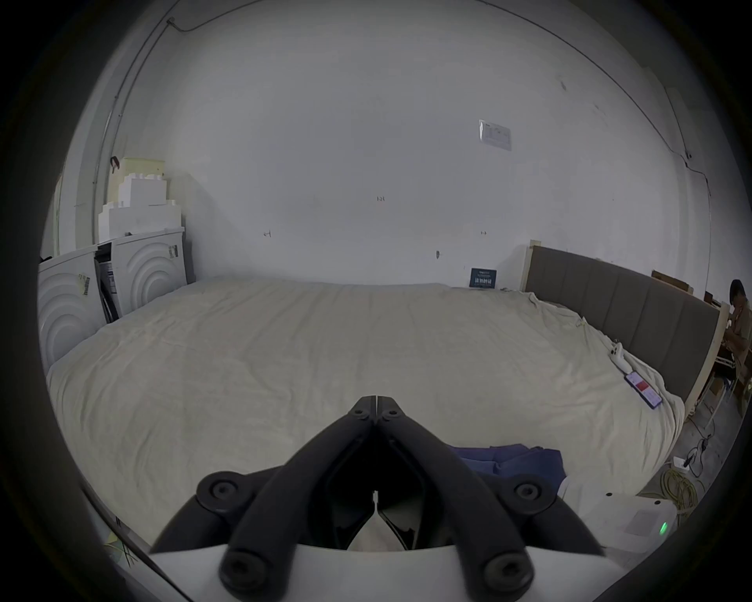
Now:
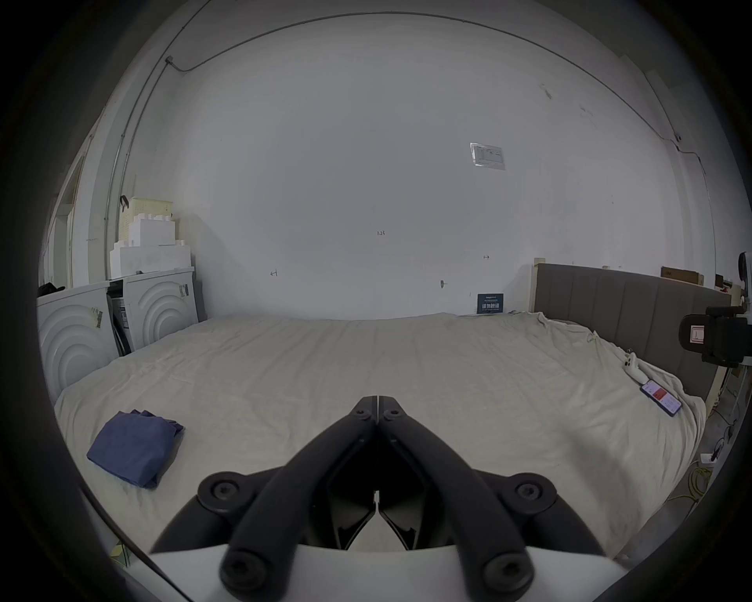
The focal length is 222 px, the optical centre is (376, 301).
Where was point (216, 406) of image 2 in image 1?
[211, 369]
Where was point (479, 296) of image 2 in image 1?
[473, 271]
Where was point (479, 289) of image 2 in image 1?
[473, 264]
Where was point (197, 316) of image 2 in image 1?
[186, 277]
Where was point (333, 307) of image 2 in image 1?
[326, 270]
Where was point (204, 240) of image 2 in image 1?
[196, 200]
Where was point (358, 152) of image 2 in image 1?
[363, 116]
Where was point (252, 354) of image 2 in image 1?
[245, 316]
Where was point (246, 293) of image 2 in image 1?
[237, 254]
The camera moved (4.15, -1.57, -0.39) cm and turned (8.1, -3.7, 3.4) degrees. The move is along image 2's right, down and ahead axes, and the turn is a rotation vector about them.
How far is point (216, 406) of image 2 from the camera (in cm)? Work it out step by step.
Match in image 1: (211, 369)
Lens distortion: too large to triangulate
Depth by eye ≈ 39.5 cm
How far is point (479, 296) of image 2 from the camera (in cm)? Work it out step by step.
Match in image 1: (473, 271)
Lens distortion: small
With the camera's turn undone = (473, 271) rotated by (-8.1, 3.7, -3.4) degrees = (488, 296)
Parallax in x = 488 − 479 = 9 px, too small to triangulate
Depth by eye ≈ 122.2 cm
